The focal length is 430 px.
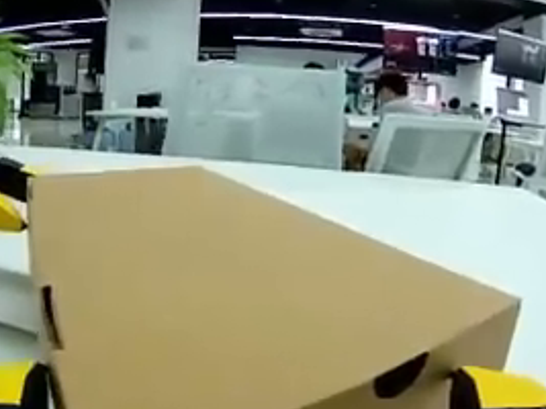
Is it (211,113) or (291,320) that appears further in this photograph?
(211,113)

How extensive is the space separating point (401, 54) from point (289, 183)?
2861 millimetres

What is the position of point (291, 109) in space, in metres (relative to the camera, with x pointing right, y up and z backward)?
(0.049, 0.239, -1.071)

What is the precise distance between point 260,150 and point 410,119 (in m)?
0.391

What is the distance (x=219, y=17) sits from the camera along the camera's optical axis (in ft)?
16.914

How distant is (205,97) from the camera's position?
1.093 metres

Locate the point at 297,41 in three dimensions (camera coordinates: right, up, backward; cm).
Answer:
(34.3, 208.1, -526.2)

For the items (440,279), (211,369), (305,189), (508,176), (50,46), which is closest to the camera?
(211,369)

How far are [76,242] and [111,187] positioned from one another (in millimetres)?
108

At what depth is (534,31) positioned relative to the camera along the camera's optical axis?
5127 millimetres

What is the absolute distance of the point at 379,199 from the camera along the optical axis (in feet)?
2.383

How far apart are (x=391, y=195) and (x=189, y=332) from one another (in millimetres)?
703

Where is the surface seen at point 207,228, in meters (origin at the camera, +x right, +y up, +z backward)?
(-0.032, -0.012, -0.211)

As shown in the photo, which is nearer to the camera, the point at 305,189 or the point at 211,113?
the point at 305,189

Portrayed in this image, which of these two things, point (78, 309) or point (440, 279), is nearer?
point (78, 309)

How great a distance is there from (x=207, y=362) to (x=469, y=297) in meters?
0.098

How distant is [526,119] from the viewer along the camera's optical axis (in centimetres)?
315.7

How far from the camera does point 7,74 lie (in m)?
0.587

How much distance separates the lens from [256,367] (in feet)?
0.341

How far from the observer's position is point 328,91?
106.6 cm

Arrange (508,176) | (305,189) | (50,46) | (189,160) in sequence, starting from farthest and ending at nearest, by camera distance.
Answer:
(50,46) → (508,176) → (189,160) → (305,189)

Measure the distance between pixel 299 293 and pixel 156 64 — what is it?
487.1 centimetres

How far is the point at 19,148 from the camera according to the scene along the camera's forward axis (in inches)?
40.34
